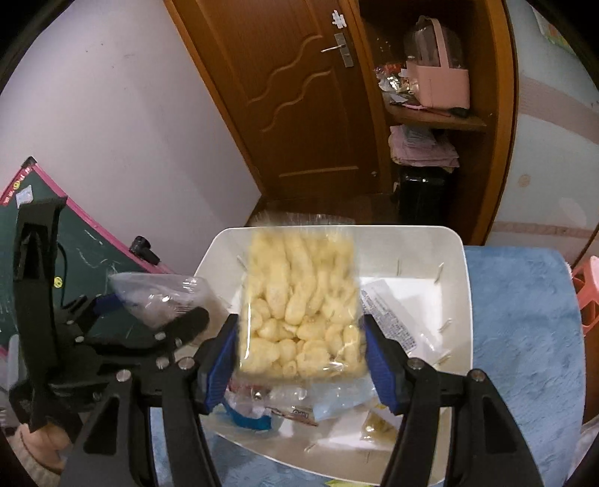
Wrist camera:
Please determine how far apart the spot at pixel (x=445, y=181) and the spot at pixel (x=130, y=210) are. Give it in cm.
I get 127.7 centimeters.

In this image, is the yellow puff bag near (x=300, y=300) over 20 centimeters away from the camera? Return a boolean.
false

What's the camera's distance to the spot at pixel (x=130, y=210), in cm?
Around 72.0 centimeters.

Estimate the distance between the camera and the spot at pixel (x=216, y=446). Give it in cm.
Somewhere near 20.5 centimeters.

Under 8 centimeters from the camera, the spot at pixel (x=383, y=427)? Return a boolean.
false

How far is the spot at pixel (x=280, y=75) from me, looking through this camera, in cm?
Looks like 90.6 centimeters.

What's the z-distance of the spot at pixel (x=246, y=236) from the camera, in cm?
31.3 centimeters, roughly.

